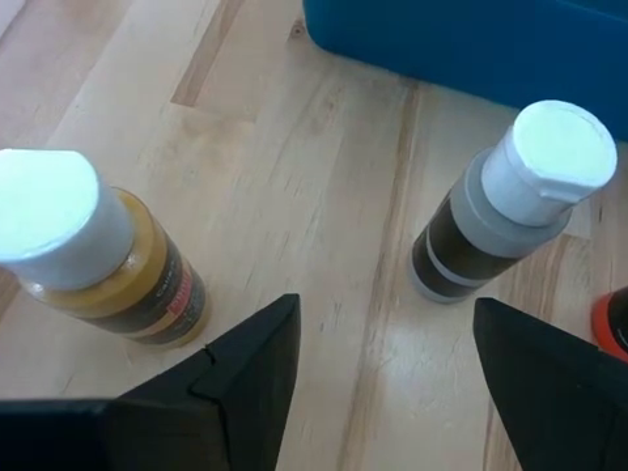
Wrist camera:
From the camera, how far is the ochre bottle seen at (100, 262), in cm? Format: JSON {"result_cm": 9.9}
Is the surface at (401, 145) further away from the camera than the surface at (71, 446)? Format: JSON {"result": true}
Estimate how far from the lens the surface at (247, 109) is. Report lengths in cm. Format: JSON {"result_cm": 21.9}
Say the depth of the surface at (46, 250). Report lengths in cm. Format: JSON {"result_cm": 8.5}
